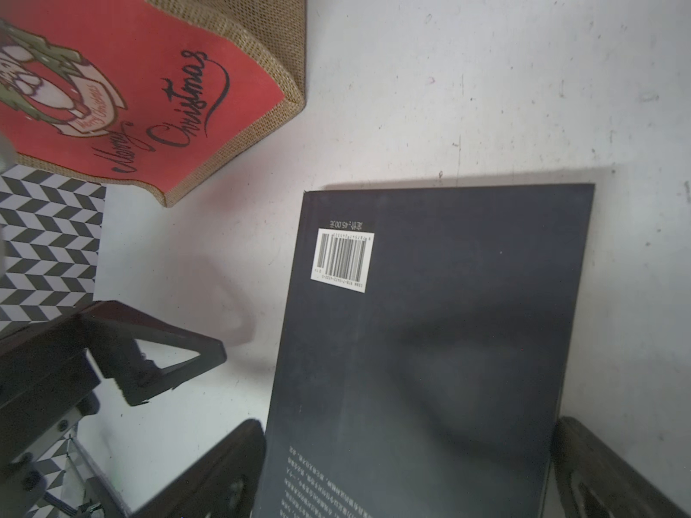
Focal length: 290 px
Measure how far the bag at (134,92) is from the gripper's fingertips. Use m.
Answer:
0.240 m
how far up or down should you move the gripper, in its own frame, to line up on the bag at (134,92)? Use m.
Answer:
0.098 m up
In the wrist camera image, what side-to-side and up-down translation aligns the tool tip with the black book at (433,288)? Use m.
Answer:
0.018 m to the right, 0.031 m up
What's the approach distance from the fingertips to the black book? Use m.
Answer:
0.034 m
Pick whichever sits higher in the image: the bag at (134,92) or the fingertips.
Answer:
the bag at (134,92)
